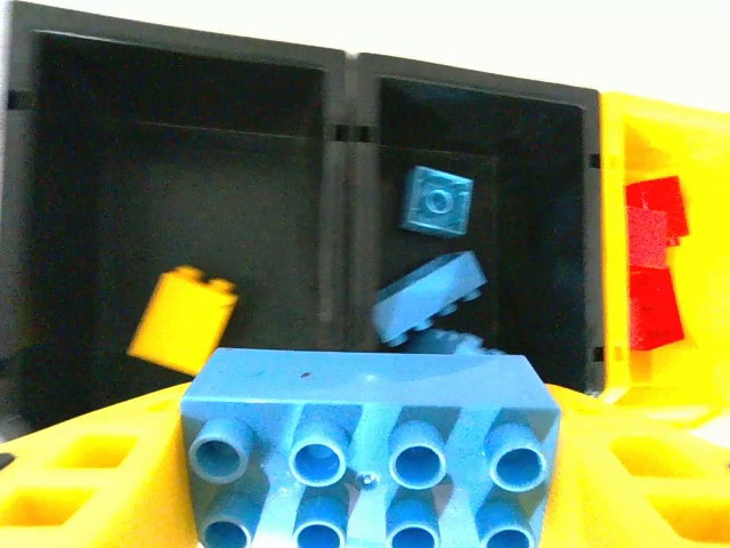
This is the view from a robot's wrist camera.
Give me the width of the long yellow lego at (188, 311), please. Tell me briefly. Just about 3.4 centimeters.
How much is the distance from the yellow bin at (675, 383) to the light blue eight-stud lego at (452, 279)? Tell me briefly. Looks like 17.7 centimeters.
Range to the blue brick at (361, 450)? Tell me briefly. Around 7.5 centimeters.
